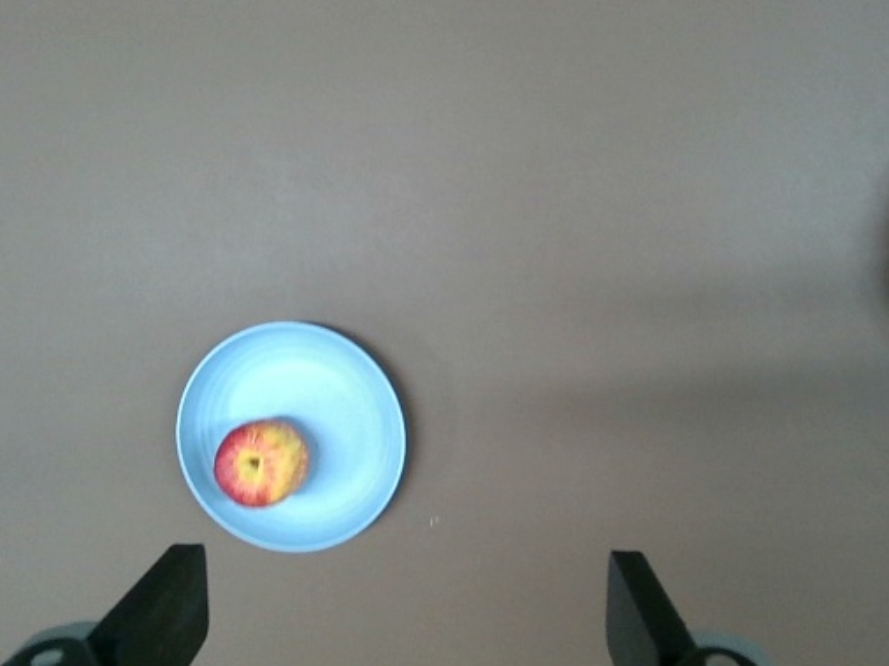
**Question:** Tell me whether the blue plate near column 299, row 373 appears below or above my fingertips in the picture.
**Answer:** above

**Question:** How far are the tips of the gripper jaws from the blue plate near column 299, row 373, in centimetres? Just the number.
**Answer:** 45

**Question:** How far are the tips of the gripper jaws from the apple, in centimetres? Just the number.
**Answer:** 41

